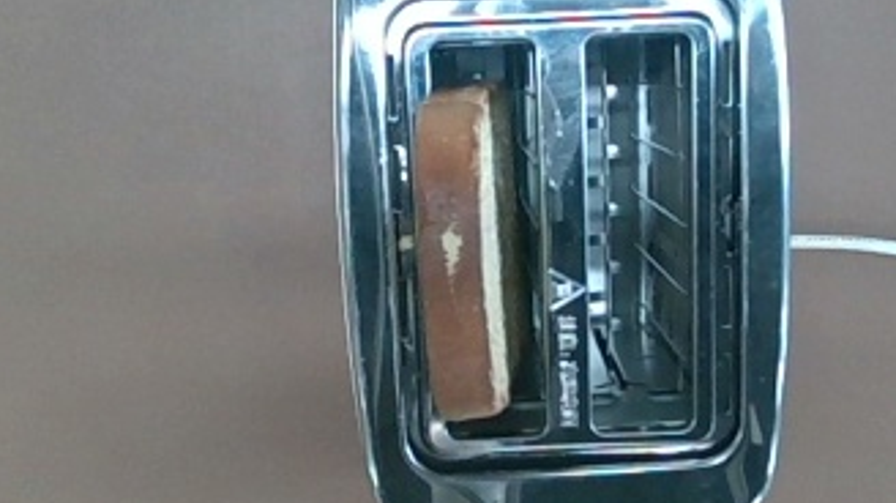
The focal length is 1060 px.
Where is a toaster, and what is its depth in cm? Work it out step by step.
Location: (561, 86)
Opposite edges: (340, 215), (785, 215)
Size in the image = 785 - 340 = 445 px
True size ≈ 15.5 cm
Distance from the camera = focal length × true size / size in the image = 1060 × 15.5 / 445 = 36.9 cm
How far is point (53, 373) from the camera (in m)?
0.563
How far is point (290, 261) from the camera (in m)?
0.553
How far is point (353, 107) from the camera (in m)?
0.361
